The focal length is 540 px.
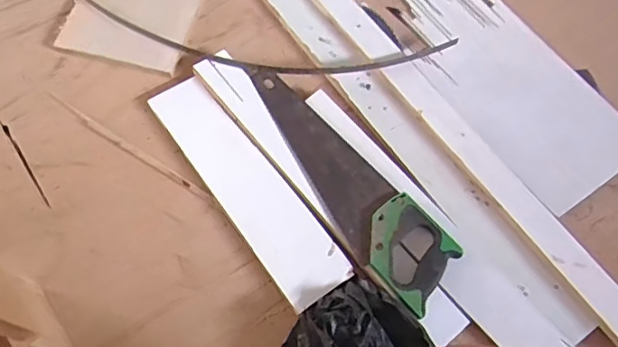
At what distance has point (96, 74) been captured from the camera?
35.17 inches

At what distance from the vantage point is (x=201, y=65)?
890 millimetres

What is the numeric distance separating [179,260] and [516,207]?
1.658 ft

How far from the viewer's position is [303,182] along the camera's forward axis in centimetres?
80.6

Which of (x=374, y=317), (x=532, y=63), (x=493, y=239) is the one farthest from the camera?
(x=532, y=63)

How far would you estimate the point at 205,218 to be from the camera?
79.5cm

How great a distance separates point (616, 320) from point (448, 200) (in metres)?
0.271

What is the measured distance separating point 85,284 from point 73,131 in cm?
25.6

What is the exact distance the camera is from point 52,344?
0.713 meters

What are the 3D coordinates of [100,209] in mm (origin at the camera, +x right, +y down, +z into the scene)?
(-308, 53, 804)

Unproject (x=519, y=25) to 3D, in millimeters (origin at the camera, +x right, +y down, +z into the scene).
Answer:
(362, -255, 937)

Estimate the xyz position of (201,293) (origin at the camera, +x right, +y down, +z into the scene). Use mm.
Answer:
(-148, 165, 747)

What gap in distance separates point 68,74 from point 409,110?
22.08 inches

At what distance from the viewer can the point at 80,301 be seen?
73.7 centimetres

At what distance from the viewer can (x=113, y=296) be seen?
29.23 inches

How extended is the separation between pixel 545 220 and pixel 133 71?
686mm

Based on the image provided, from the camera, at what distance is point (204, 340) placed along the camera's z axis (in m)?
0.731

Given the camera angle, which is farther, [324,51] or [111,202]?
[324,51]

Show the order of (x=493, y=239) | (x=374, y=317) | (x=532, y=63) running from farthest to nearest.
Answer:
(x=532, y=63) > (x=493, y=239) > (x=374, y=317)

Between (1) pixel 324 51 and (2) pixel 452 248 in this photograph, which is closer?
(2) pixel 452 248

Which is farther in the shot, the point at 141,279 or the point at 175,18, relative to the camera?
the point at 175,18

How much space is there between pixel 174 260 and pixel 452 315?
15.49 inches

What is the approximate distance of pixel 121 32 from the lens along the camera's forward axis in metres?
0.907
